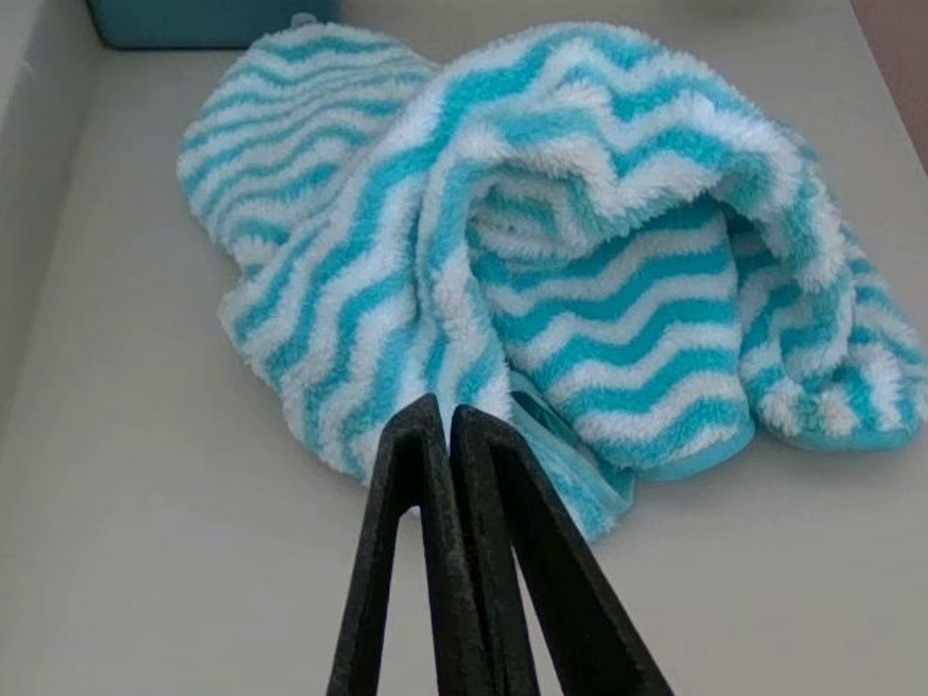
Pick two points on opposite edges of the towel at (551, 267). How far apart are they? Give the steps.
Physical span ≈ 14.4 cm
Edges: (485, 47), (625, 508)
Apparent span = √((625 - 485)² + (508 - 47)²) = 482 px
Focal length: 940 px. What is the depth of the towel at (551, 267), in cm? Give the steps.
Depth = focal length · physical span / apparent span = 940 · 14.4 / 482 = 28.1 cm
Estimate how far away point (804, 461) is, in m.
0.32
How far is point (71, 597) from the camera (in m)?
0.29
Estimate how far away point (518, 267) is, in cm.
28.8
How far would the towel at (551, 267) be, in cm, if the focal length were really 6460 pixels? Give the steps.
Depth = focal length · physical span / apparent span = 6460 · 14.4 / 482 = 193.0 cm
